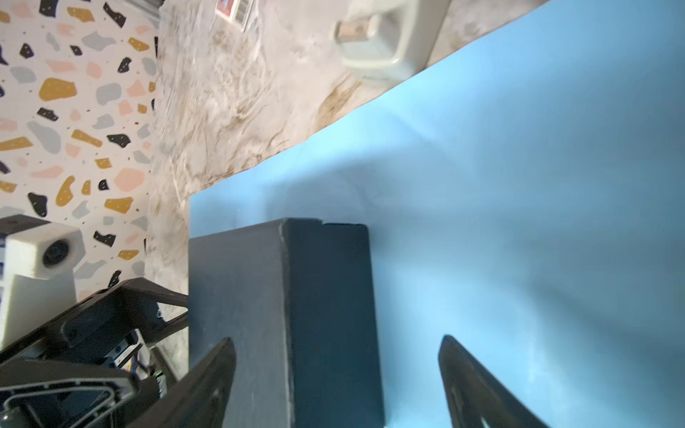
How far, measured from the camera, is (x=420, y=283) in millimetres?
145

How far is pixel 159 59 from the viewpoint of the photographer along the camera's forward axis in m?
0.570

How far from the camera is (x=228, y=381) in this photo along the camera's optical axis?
3.47 inches

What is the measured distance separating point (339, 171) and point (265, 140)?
0.115m

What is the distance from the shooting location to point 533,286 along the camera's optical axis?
0.364 ft

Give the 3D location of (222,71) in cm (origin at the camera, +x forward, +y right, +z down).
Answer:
(34.2, -16.5, -18.8)

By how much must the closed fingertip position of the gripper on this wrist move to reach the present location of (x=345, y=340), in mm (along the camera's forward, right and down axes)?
(46, 5, 20)

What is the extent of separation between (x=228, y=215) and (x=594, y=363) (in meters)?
0.331

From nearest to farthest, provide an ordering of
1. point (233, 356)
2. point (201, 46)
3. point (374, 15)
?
1. point (233, 356)
2. point (374, 15)
3. point (201, 46)

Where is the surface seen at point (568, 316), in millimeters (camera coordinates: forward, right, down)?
(103, 100, 42)

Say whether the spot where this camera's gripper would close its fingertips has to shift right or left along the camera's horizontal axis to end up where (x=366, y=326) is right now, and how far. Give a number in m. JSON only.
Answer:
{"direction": "right", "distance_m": 0.019}

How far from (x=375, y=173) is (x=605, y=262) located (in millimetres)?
118

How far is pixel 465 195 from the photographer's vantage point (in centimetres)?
13.1

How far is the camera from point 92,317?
0.207m

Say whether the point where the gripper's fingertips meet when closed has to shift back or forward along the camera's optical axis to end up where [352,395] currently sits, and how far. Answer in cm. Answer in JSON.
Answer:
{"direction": "forward", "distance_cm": 4.4}

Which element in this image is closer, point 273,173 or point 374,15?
point 374,15

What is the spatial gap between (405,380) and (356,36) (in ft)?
0.631

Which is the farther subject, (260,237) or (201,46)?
(201,46)

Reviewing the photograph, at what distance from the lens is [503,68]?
122 mm

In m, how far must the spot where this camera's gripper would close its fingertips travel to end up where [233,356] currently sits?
0.040

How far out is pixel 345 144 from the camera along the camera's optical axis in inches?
7.42

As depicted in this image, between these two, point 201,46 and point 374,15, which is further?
point 201,46

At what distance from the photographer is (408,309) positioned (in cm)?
15.0

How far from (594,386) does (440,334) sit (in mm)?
61

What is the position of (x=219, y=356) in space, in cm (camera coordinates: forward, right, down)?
(8.2, -4.0, 4.6)

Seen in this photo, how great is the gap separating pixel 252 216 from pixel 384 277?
6.86 inches

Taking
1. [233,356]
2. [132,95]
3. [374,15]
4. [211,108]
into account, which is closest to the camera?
[233,356]
